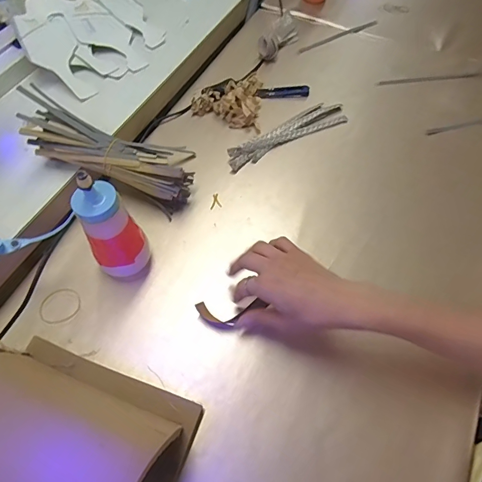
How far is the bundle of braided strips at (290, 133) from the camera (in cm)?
60.3
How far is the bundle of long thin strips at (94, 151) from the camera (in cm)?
52.6
